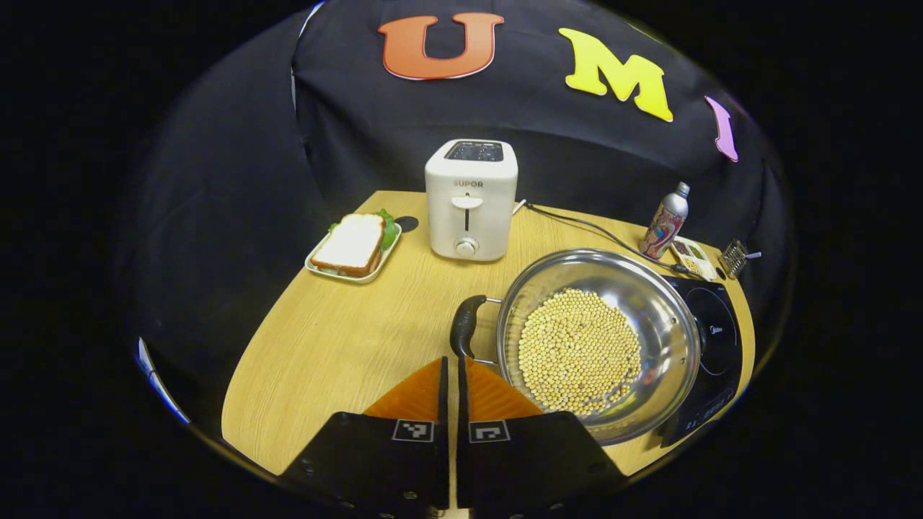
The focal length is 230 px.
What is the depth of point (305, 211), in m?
0.518
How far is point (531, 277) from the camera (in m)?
0.233
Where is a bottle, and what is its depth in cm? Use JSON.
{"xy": [655, 240], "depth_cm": 31.7}
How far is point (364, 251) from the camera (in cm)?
28.8
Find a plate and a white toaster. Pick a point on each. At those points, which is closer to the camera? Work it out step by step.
Plate: at (308, 265), depth ≈ 28.6 cm
White toaster: at (472, 170), depth ≈ 23.3 cm
Comparison: 23.3 < 28.6
Closer to the camera: white toaster
